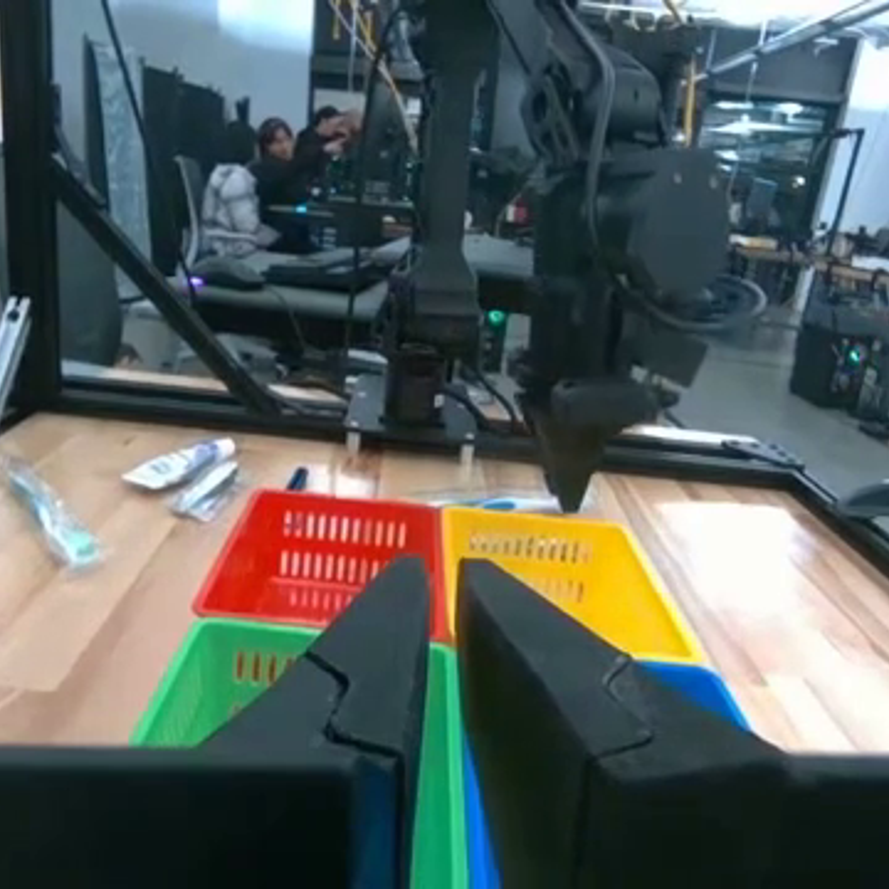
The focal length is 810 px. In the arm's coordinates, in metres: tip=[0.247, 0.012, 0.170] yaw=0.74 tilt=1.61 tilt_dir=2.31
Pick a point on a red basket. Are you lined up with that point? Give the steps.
Red basket: pixel (312, 544)
Spot straight below the gripper: below the picture
Error right in the picture ≈ -0.038 m
Error up in the picture ≈ 0.350 m
Picture right, in the arm's axes = (cos(yaw), sin(yaw)) = (cos(0.74), sin(0.74)) = (0.738, 0.674)
Picture up, in the arm's axes = (-sin(yaw), cos(yaw)) = (-0.674, 0.738)
Move = error right × picture right + error up × picture up = -0.038 × (0.738, 0.674) + 0.350 × (-0.674, 0.738) = (-0.264, 0.233) m
Target = tip + move = (0.247, 0.012) + (-0.264, 0.233) = (-0.017, 0.245) m
Length of the move = √((-0.264)² + 0.233²) = 0.352 m
Lined up (within 0.02 m)? 0.352 ≥ 0.02, so no
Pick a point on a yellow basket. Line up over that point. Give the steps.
Yellow basket: pixel (574, 556)
Spot straight below the gripper: below the picture
Error right in the picture ≈ 0.122 m
Error up in the picture ≈ 0.348 m
Picture right, in the arm's axes = (cos(yaw), sin(yaw)) = (cos(0.74), sin(0.74)) = (0.738, 0.674)
Picture up, in the arm's axes = (-sin(yaw), cos(yaw)) = (-0.674, 0.738)
Move = error right × picture right + error up × picture up = 0.122 × (0.738, 0.674) + 0.348 × (-0.674, 0.738) = (-0.145, 0.339) m
Target = tip + move = (0.247, 0.012) + (-0.145, 0.339) = (0.102, 0.351) m
Length of the move = √((-0.145)² + 0.339²) = 0.369 m
Lined up before the move (within 0.02 m)? 0.369 ≥ 0.02, so no
